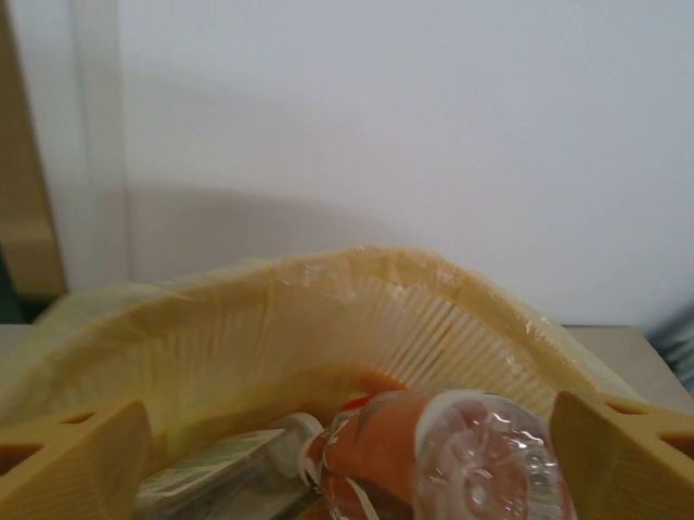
distant one of the surface at column 274, row 417, the surface at column 517, row 246: The surface at column 517, row 246
the surface at column 554, row 314 distance to camera: 696 mm
farther object (the surface at column 372, row 191 | the surface at column 311, row 294): The surface at column 372, row 191
